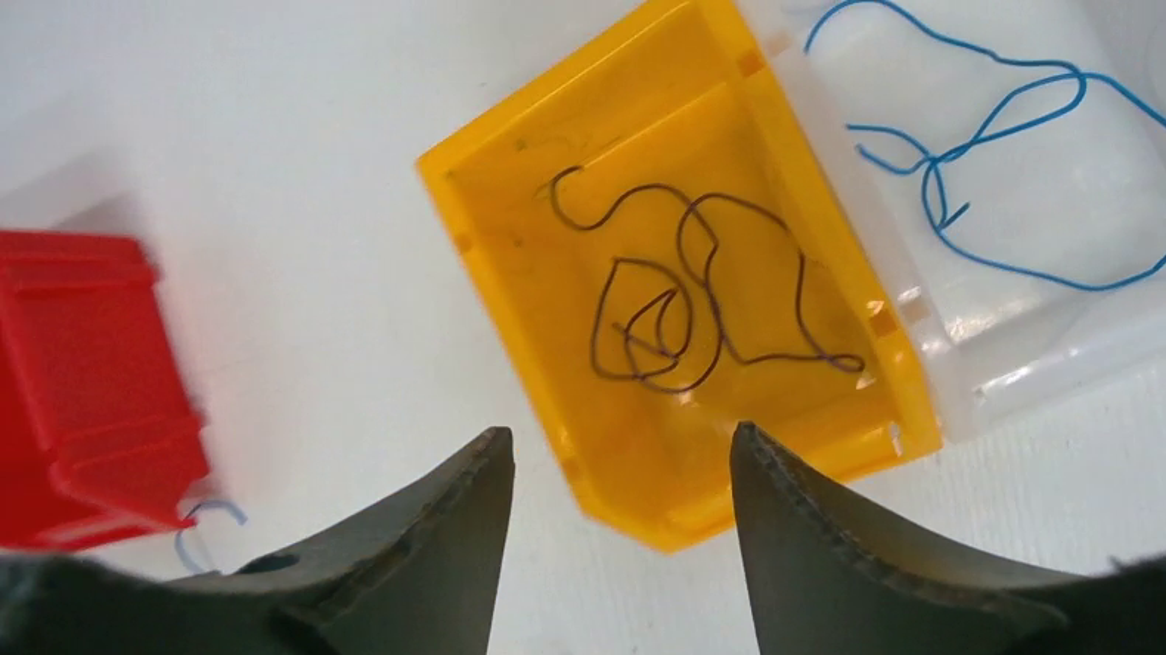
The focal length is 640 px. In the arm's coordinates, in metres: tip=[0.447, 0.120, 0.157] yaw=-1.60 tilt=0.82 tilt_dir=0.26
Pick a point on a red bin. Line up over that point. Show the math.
Red bin: pixel (102, 450)
Spot straight below the gripper: (705, 363)
Error right in the picture ~ -0.296 m
Error up in the picture ~ -0.049 m
Picture right, in the arm's axes = (cos(yaw), sin(yaw)) = (cos(-1.60), sin(-1.60)) = (-0.029, -1.000)
Picture up, in the arm's axes = (-sin(yaw), cos(yaw)) = (1.000, -0.029)
Move = error right * picture right + error up * picture up = -0.296 * (-0.029, -1.000) + (-0.049) * (1.000, -0.029) = (-0.040, 0.297) m
New position = tip + move = (0.447, 0.120) + (-0.040, 0.297) = (0.407, 0.417) m
Length of the move = sqrt((-0.040)**2 + 0.297**2) = 0.300 m
Lined up before moving (within 0.02 m)? 0.300 >= 0.02, so no
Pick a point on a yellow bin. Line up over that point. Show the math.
Yellow bin: pixel (737, 331)
Spot straight below the gripper: (705, 363)
Error right in the picture ~ 0.014 m
Error up in the picture ~ 0.014 m
Picture right, in the arm's axes = (cos(yaw), sin(yaw)) = (cos(-1.60), sin(-1.60)) = (-0.029, -1.000)
Picture up, in the arm's axes = (-sin(yaw), cos(yaw)) = (1.000, -0.029)
Move = error right * picture right + error up * picture up = 0.014 * (-0.029, -1.000) + 0.014 * (1.000, -0.029) = (0.014, -0.014) m
New position = tip + move = (0.447, 0.120) + (0.014, -0.014) = (0.461, 0.106) m
Length of the move = sqrt(0.014**2 + (-0.014)**2) = 0.01980 m
Lined up before moving (within 0.02 m)? 0.01980 < 0.02, so yes
